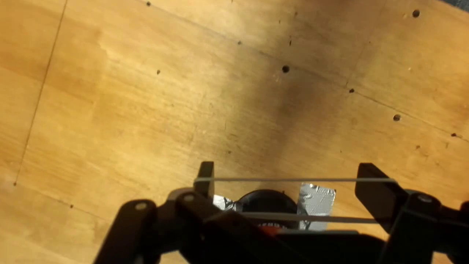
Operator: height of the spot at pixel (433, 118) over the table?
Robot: 0 millimetres
